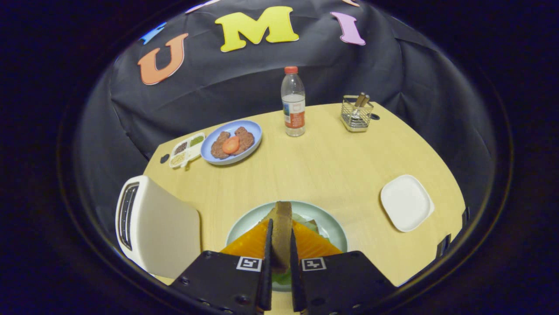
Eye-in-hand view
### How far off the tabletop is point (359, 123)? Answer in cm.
It's 4.3 cm up.

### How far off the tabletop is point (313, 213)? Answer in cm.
Its height is 1.6 cm.

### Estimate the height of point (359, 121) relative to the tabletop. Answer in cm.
Its height is 5.0 cm.

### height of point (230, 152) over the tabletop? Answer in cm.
It's 2.2 cm up.

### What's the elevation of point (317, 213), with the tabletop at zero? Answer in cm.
It's 1.8 cm up.

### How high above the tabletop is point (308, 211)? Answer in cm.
It's 1.7 cm up.

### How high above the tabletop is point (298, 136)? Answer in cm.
It's 0.0 cm up.

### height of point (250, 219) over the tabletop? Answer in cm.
Its height is 1.8 cm.

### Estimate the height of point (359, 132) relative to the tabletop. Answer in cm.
It's 0.0 cm up.

